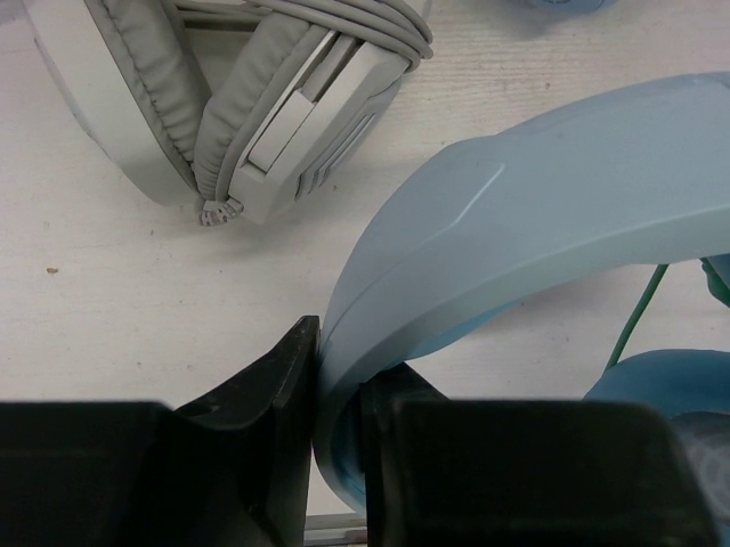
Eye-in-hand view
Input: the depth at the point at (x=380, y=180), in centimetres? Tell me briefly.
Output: From where the picture was taken, the point at (x=380, y=180) is about 26.4 cm away.
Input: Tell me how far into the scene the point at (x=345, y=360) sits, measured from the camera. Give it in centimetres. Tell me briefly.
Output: In this image, the depth of the point at (x=345, y=360) is roughly 9.7 cm.
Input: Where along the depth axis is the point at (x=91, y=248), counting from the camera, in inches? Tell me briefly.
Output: From the lens, the point at (x=91, y=248) is about 10.9 in away.
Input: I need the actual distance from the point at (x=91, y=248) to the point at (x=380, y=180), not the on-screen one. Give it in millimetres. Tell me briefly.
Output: The Euclidean distance from the point at (x=91, y=248) to the point at (x=380, y=180) measures 183 mm.
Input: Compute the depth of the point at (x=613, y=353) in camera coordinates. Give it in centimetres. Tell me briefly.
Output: Seen from the camera, the point at (x=613, y=353) lies at a depth of 29.9 cm.
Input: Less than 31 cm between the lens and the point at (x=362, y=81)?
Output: yes
